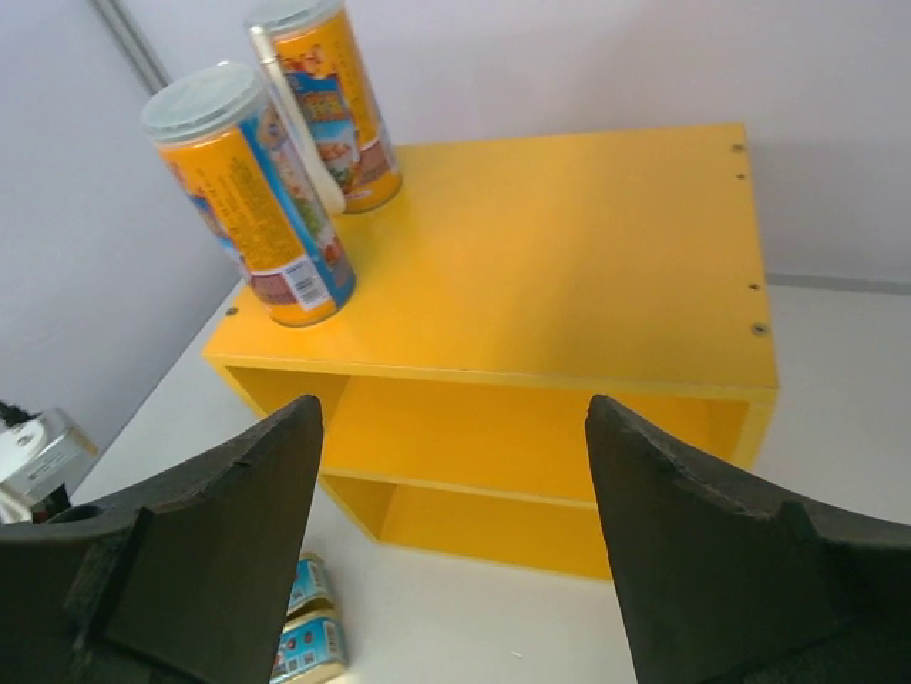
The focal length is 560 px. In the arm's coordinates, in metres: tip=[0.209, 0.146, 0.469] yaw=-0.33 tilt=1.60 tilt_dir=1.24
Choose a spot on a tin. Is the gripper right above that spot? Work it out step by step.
Tin: at (214, 124)
Spot straight below the gripper: (513, 557)
Gap right in the image ≈ -0.115 m
Gap up in the image ≈ 0.166 m
Image right, in the arm's axes = (cos(yaw), sin(yaw)) = (cos(-0.33), sin(-0.33)) = (0.946, -0.324)
Image up, in the arm's axes = (-sin(yaw), cos(yaw)) = (0.324, 0.946)
Move = gap right * image right + gap up * image up = -0.115 * (0.946, -0.324) + 0.166 * (0.324, 0.946) = (-0.055, 0.194) m
New position = tip + move = (0.209, 0.146) + (-0.055, 0.194) = (0.154, 0.340) m
Length of the move = sqrt((-0.055)^2 + 0.194^2) = 0.202 m
Lined up (within 0.02 m)? 0.202 >= 0.02, so no
